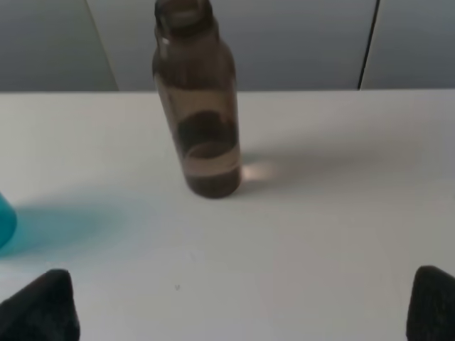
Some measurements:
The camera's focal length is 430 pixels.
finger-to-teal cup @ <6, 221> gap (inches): 15.0
